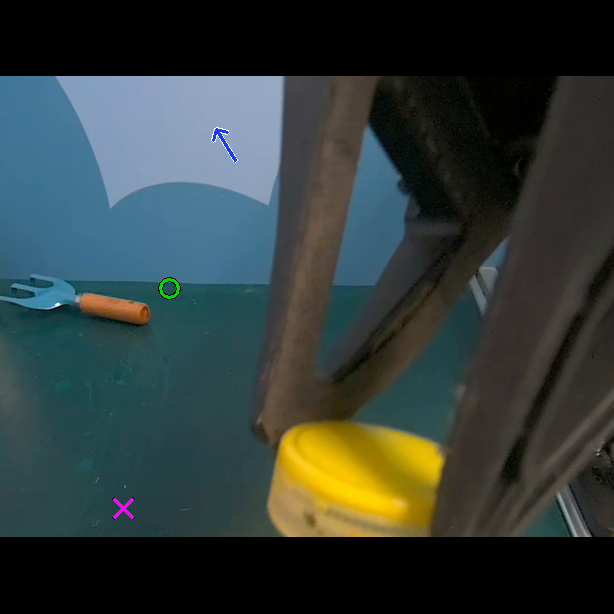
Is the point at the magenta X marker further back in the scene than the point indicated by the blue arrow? no
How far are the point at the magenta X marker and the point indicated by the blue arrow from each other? about 404 mm
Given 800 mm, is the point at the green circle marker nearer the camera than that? yes
